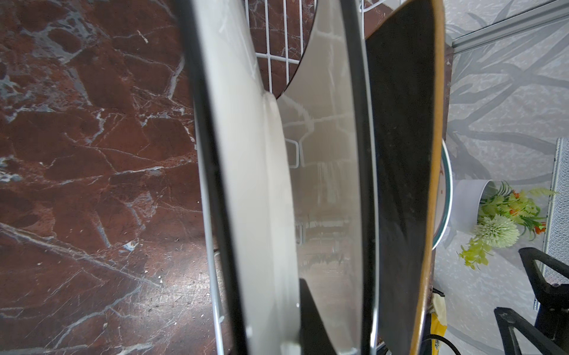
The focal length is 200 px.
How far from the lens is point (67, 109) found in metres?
0.18

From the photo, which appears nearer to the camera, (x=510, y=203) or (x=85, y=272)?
(x=85, y=272)

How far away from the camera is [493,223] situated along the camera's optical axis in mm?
402

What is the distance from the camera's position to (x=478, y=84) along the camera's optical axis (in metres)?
0.57

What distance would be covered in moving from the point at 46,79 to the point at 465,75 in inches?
34.32

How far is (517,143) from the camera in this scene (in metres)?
0.51

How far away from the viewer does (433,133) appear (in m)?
0.09

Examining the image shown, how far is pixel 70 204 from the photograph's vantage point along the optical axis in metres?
0.19

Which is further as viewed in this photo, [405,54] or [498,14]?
[498,14]

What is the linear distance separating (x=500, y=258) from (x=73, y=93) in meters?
0.91

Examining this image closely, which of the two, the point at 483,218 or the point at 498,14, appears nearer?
the point at 483,218

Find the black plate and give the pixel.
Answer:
(400, 153)

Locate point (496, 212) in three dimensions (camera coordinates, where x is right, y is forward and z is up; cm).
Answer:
(44.4, 41.6, -6.9)

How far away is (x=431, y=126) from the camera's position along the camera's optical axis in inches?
3.69

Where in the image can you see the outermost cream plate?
(246, 184)

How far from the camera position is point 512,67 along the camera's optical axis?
1.675 feet

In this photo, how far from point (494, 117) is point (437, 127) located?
0.69 metres

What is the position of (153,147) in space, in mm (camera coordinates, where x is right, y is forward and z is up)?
(-141, 215, 29)

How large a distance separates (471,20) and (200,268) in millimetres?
790
